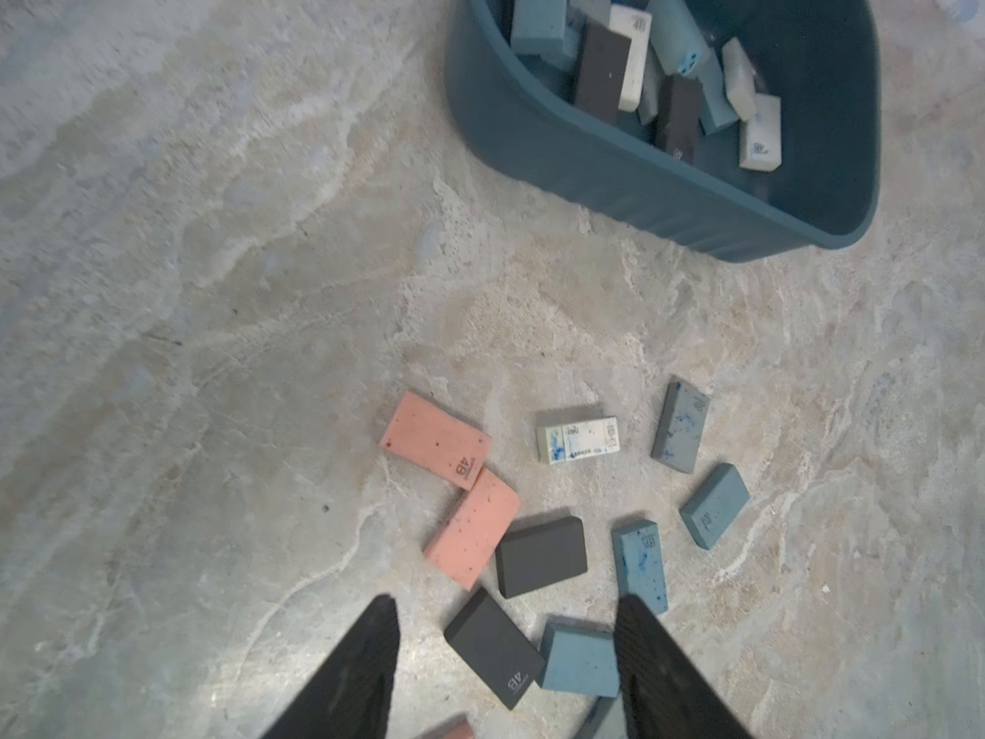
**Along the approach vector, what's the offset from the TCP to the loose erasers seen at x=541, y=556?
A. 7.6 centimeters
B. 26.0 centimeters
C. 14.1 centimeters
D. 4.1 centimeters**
A

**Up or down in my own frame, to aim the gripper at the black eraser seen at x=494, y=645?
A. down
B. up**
A

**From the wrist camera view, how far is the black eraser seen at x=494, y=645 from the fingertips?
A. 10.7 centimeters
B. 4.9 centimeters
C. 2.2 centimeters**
A

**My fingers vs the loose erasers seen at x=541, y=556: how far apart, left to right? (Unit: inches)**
right: 0.6 inches

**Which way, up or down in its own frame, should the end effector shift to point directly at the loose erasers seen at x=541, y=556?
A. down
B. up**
A

